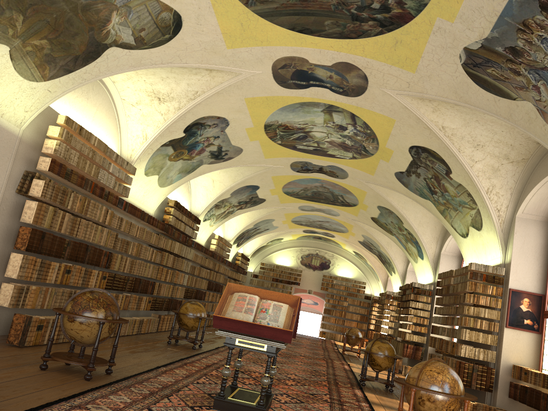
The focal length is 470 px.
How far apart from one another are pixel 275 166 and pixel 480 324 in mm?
10323

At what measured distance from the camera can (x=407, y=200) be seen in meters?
19.2

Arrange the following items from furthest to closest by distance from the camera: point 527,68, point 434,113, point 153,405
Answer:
point 434,113 > point 527,68 > point 153,405

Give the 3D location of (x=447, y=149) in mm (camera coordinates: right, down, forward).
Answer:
(4564, -1733, 12469)

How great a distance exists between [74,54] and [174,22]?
6.77ft

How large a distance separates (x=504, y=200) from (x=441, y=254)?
7.95 meters

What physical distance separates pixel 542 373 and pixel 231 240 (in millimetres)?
21098

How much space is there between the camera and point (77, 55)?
30.8 feet

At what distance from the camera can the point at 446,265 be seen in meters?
20.1

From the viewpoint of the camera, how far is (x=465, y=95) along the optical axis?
392 inches

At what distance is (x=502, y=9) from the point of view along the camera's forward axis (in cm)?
740

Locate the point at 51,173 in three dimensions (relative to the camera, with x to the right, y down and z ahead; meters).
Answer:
(-4.69, -0.88, 10.00)

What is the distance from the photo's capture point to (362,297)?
36.7 meters

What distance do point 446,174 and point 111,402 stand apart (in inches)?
427

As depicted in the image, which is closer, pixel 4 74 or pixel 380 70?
pixel 4 74

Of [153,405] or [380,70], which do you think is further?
[380,70]

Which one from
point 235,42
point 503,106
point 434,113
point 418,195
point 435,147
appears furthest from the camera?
point 418,195

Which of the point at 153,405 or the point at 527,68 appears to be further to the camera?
the point at 527,68

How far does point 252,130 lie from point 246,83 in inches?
129

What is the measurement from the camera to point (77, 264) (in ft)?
42.0

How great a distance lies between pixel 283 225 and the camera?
32.4 meters

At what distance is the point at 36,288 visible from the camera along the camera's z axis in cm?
1002

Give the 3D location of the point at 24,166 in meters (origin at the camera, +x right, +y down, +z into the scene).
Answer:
(-5.25, -1.03, 9.97)
